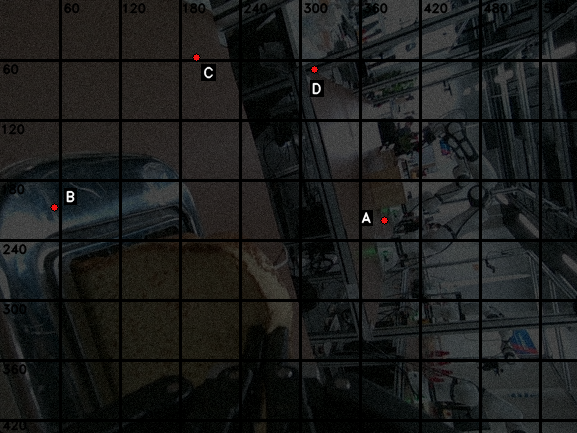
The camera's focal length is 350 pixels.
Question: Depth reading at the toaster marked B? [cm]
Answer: Around 17.3 cm.

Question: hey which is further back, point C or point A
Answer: Point A.

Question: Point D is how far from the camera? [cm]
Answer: Around 143.5 cm.

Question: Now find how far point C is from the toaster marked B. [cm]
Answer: Around 57.3 cm.

